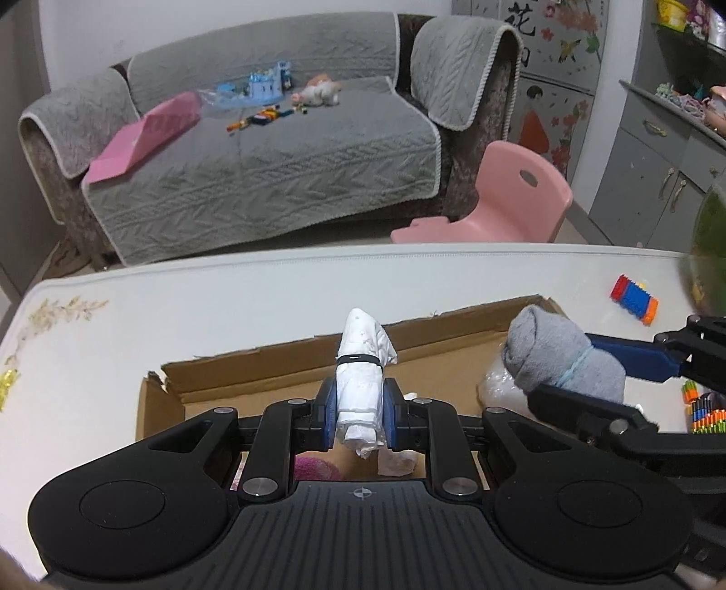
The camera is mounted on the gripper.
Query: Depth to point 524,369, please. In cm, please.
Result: Roughly 13.1 cm.
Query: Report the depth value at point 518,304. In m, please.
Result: I'd say 0.260 m.
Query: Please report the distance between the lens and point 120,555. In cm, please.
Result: I'd say 3.4 cm.
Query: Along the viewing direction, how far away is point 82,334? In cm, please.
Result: Roughly 28.8 cm from the viewpoint.
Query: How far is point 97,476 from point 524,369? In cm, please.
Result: Approximately 14.9 cm.
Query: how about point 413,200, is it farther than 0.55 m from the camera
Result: Yes
